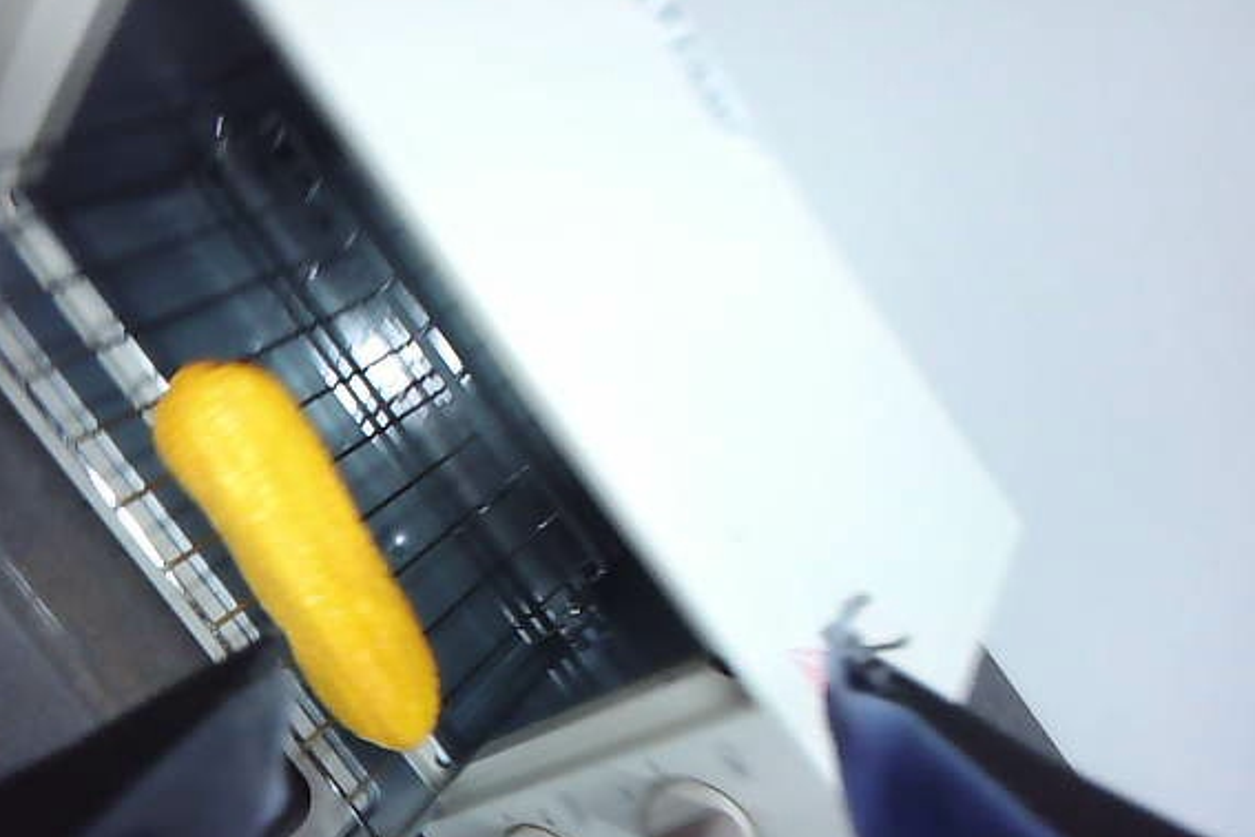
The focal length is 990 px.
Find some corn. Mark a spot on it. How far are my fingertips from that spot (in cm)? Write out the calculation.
Where the fingertips would meet: pixel (563, 661), depth ≈ 13.4 cm
Corn: pixel (295, 552), depth ≈ 29.9 cm
Forward = object depth − fingertip depth = 29.9 − 13.4 = 16.5 cm
Right of the fingertips ≈ -8.0 cm
Down from the fingertips ≈ -0.1 cm
Distance = √(forward² + right² + down²) = √(16.5² + (-8.0)² + (-0.1)²) = 18.3 cm
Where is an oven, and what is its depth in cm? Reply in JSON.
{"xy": [724, 293], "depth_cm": 33.3}
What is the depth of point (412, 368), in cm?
49.6
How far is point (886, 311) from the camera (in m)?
0.700
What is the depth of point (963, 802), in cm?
9.6
